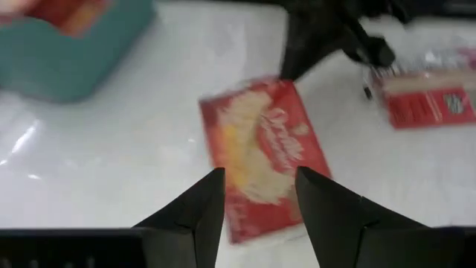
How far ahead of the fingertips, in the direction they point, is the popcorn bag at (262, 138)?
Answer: 9.8 centimetres.
